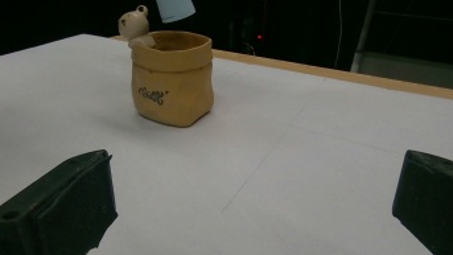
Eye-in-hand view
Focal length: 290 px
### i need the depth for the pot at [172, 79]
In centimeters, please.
25.9 centimeters

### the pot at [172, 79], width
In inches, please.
3.0 inches

